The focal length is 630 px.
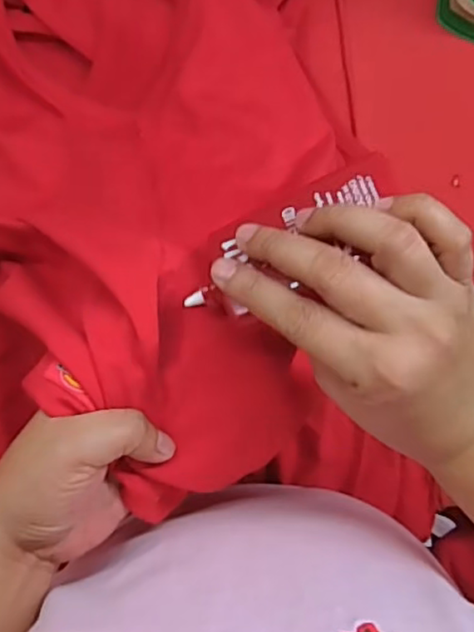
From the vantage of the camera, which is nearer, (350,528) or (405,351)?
(405,351)

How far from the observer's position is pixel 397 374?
0.27 metres

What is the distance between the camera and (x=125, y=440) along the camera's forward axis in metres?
0.32

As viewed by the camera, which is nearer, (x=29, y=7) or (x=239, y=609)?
(x=239, y=609)

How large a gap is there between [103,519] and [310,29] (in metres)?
0.46

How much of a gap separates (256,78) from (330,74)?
12.2cm

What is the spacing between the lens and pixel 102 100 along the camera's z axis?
20.19 inches

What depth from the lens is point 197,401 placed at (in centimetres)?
34.1

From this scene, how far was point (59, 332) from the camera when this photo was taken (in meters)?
0.34

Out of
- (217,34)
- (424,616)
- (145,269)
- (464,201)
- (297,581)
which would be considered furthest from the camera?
(464,201)

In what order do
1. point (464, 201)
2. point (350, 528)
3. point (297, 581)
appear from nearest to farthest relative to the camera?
1. point (297, 581)
2. point (350, 528)
3. point (464, 201)

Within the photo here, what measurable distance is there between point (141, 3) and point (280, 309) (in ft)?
1.12

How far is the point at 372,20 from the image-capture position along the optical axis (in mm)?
590

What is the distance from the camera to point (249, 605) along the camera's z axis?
0.29m

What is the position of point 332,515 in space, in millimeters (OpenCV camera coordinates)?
(58, 122, 392)

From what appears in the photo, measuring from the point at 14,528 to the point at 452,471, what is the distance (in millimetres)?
221

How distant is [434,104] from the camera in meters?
0.60

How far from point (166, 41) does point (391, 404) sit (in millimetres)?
353

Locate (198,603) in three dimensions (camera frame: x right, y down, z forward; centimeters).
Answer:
(-1.8, 13.1, 29.1)

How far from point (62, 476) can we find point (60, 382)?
0.05 meters

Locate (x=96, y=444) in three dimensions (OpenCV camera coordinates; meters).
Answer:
(-0.070, 0.063, 0.309)

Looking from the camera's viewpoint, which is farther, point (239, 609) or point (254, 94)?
point (254, 94)

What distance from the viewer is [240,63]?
1.588 ft
